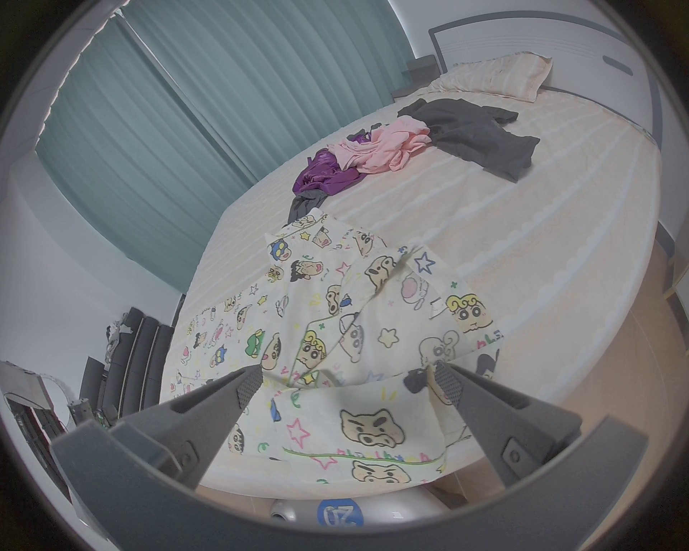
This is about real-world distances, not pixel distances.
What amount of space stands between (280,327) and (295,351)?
2.29 inches

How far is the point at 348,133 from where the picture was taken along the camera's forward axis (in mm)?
808

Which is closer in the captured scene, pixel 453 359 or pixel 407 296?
pixel 453 359

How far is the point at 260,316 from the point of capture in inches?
11.66

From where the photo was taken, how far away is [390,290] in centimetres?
21.9

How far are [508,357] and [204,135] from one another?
185.0 centimetres

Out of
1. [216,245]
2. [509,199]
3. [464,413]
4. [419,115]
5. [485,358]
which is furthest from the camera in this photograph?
[216,245]

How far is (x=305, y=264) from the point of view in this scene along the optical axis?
304mm

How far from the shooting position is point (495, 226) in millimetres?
198

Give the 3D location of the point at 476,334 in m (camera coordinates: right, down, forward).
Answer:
(0.119, 0.052, 0.141)

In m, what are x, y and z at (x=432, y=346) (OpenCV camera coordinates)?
(0.084, 0.068, 0.161)

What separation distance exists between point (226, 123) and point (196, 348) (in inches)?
59.80

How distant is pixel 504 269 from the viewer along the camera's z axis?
0.546ft

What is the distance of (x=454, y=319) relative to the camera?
162 mm

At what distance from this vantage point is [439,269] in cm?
19.1

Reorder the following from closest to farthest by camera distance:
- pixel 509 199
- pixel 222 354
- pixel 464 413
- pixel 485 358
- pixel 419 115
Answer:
pixel 464 413
pixel 485 358
pixel 509 199
pixel 222 354
pixel 419 115

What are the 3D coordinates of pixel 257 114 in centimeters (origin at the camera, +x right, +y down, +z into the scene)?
(-63.8, -118.7, 101.7)

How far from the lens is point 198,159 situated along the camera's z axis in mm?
1075

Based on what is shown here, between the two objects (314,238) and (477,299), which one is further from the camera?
(314,238)

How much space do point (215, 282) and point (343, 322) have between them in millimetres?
496

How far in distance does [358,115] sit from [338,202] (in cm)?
144.2

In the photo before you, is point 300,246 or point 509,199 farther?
point 300,246

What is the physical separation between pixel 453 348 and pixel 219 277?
2.011 ft
